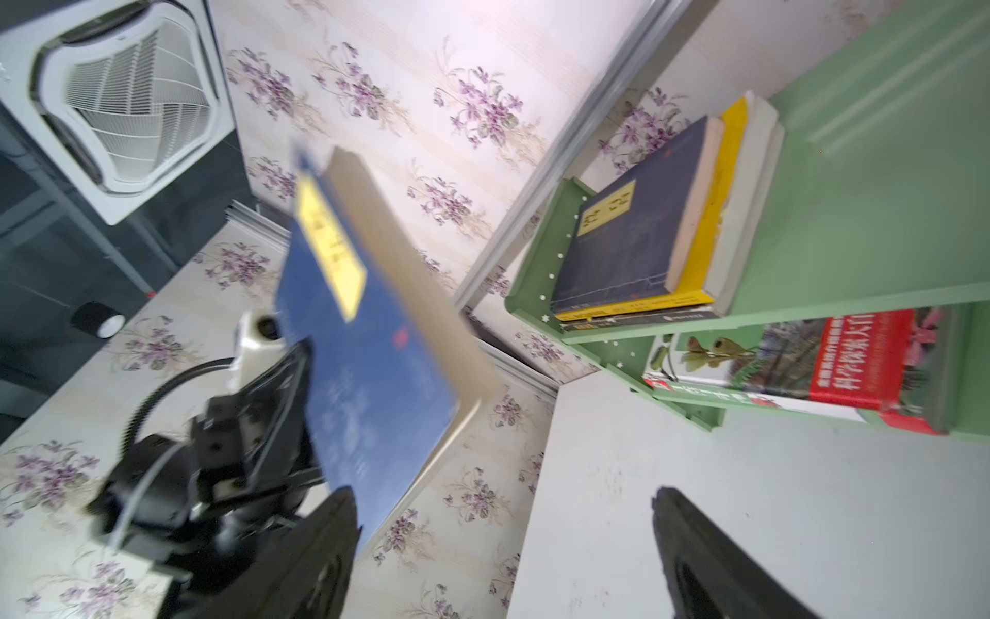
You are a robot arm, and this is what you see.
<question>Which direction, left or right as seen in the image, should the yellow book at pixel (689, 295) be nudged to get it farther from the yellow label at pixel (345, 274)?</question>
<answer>right</answer>
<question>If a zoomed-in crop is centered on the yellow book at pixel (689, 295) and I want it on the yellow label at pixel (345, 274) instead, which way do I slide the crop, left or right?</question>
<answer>left</answer>
